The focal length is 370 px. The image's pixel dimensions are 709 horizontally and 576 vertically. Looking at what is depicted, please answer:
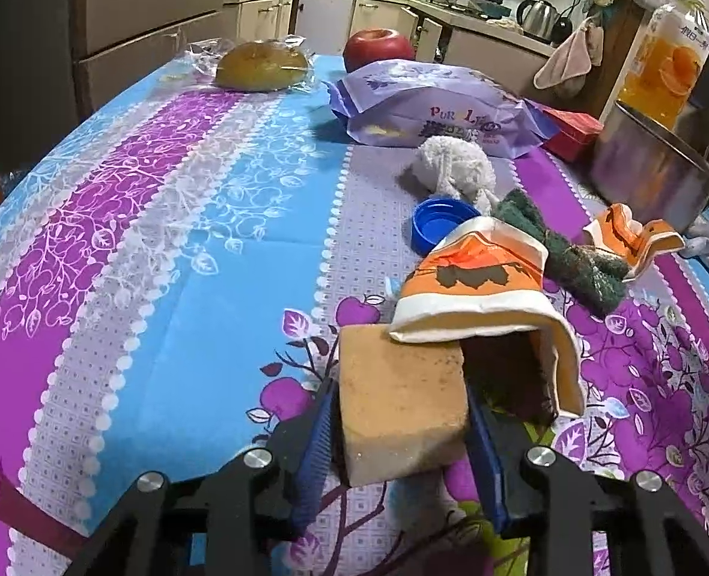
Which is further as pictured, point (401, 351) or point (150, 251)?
point (150, 251)

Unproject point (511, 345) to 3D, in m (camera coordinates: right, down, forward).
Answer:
(0.071, 0.026, 0.156)

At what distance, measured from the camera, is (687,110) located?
92.3 centimetres

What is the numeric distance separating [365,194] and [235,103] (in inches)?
7.34

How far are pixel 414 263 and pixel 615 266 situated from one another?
0.387 feet

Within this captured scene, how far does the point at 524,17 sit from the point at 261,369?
1832mm

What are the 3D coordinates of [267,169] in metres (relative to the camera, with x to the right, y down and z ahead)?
(-0.058, -0.077, 0.228)

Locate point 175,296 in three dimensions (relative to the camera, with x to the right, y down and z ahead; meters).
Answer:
(-0.081, 0.003, 0.153)

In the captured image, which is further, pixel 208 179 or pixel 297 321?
pixel 208 179

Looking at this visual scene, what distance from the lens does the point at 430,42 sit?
4.197 feet

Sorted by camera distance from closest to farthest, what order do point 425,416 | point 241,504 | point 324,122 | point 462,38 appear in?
point 241,504
point 425,416
point 324,122
point 462,38

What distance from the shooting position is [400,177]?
0.786 ft

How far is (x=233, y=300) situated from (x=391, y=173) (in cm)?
14.2

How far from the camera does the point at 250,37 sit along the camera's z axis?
1.287 m

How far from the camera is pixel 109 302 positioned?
0.145 m

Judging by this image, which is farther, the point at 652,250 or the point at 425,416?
the point at 652,250

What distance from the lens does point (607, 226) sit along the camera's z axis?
8.43 inches

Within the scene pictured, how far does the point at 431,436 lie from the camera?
0.097 meters

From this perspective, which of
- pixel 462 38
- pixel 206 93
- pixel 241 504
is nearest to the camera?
pixel 241 504

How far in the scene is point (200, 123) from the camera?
270 millimetres

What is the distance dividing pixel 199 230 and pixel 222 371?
0.281 feet

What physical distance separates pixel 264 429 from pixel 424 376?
0.060 metres

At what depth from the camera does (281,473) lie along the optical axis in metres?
0.073
